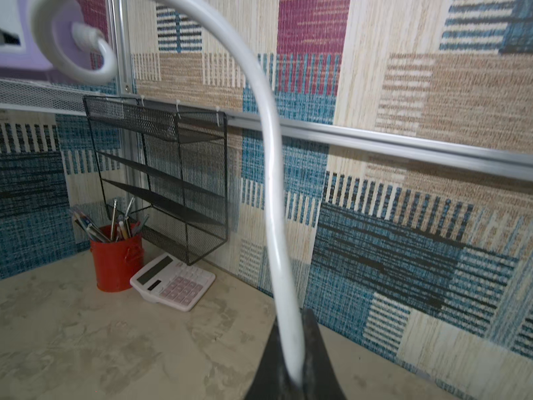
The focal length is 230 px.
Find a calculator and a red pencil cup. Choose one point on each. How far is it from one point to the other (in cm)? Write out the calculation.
Calculator: at (169, 282), depth ≈ 51.9 cm
Red pencil cup: at (118, 257), depth ≈ 48.4 cm
Gap in the image plane ≈ 11.0 cm
Depth gap = 51.9 − 48.4 = 3.5 cm
Straight-line distance = √(gap in the image plane² + depth gap²) = √(11.0² + 3.5²) = 11.5 cm
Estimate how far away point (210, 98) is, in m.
0.541
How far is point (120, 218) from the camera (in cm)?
46.1
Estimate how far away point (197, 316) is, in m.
0.472
